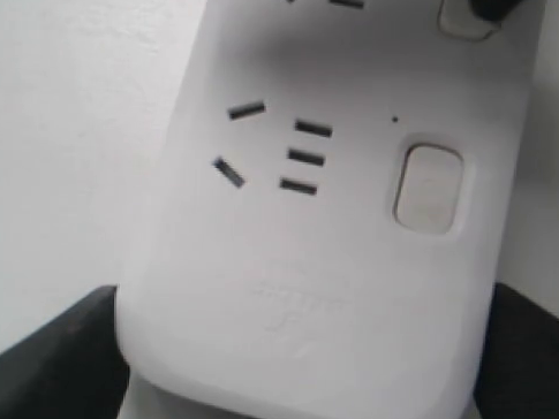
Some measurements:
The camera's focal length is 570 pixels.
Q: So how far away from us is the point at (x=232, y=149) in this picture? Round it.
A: 11 cm
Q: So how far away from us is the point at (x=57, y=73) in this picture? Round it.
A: 15 cm
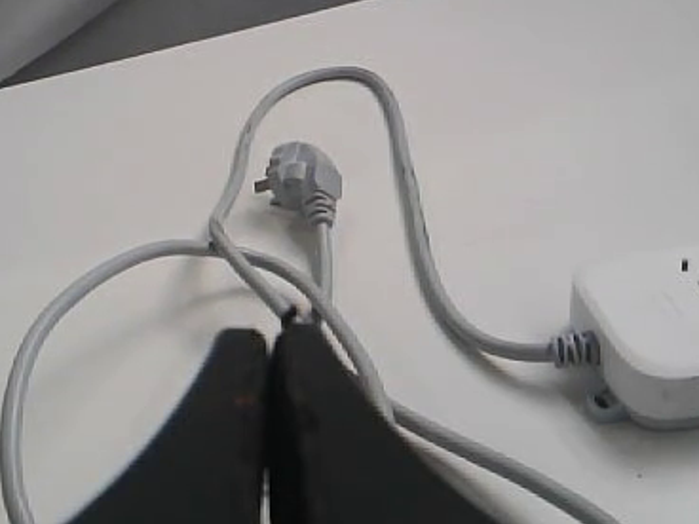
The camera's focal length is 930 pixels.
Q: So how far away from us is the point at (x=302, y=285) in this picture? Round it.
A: 41 cm
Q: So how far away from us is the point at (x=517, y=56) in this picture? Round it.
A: 61 cm
